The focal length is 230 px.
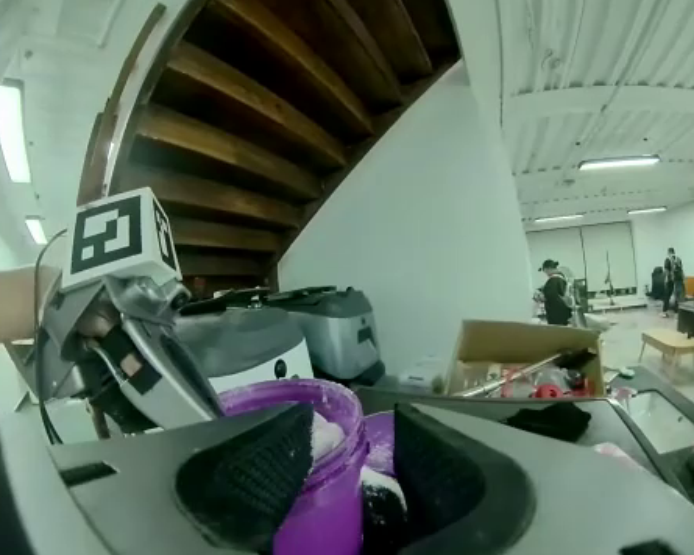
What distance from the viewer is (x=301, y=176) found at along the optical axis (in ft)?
4.932

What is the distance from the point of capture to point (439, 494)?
0.207 feet

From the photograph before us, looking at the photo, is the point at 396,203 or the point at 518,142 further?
the point at 518,142

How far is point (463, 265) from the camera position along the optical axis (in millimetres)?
1305

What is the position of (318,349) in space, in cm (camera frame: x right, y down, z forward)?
(-13.5, 34.7, 109.1)

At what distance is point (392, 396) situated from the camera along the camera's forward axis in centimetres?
50.8

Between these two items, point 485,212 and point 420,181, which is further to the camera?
point 420,181

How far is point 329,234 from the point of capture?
5.583 feet

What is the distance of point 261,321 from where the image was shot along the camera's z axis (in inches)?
23.00

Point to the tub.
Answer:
[304,499]

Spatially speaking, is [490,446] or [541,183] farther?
[541,183]

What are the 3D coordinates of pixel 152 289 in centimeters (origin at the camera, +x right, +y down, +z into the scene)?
(-14.2, 0.7, 14.4)

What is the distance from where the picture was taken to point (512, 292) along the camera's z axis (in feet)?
3.894

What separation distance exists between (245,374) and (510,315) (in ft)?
4.539

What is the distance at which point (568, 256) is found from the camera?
3611mm

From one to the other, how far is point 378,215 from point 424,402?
1265 millimetres

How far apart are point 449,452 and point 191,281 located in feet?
6.123

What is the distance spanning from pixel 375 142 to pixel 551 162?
2.947 metres
